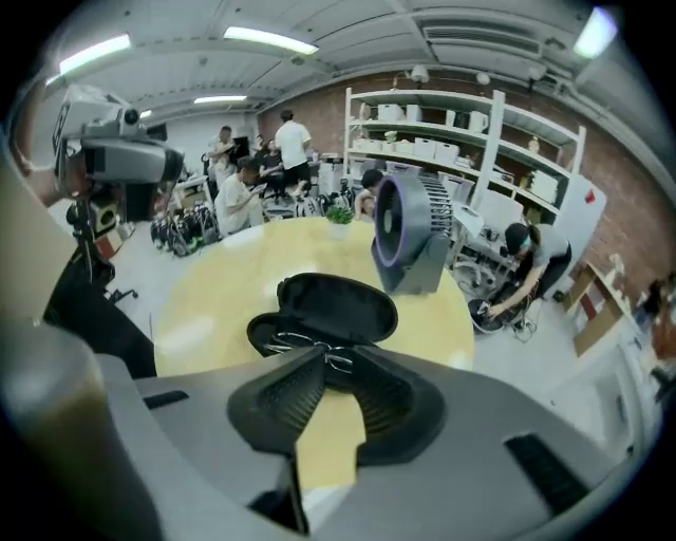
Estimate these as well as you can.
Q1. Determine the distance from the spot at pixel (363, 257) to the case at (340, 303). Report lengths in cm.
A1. 16.1 cm

